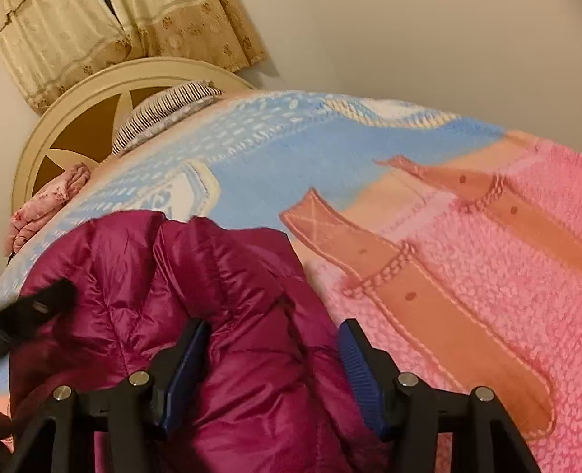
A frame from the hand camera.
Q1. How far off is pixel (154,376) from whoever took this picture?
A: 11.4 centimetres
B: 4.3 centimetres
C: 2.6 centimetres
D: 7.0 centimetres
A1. D

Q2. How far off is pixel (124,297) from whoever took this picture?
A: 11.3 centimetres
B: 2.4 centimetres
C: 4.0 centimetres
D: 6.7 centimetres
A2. A

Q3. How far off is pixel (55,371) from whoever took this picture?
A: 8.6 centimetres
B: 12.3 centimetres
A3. A

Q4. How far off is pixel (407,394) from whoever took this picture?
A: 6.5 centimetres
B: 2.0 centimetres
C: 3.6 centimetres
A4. A

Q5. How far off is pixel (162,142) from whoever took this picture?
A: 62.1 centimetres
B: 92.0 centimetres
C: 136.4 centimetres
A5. B

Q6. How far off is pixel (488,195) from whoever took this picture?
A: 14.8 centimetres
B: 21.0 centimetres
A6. B

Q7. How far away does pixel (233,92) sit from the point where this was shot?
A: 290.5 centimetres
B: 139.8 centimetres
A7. B

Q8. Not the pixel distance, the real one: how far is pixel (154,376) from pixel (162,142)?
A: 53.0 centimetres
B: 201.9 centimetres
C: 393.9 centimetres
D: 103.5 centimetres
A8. D

